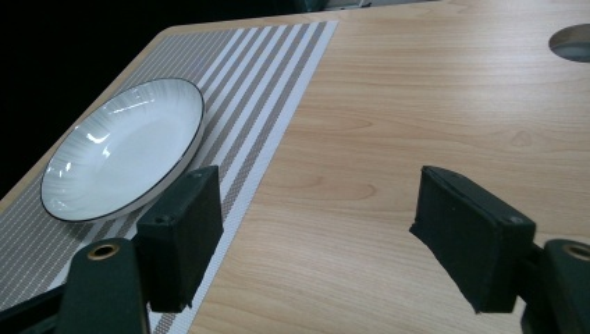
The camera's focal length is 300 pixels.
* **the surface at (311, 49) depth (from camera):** 34.5 centimetres.
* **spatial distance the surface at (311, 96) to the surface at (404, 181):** 13.0 centimetres.
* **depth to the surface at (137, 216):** 27.4 centimetres.
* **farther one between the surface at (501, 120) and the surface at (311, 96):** The surface at (311, 96).
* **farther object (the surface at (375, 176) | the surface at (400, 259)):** The surface at (375, 176).
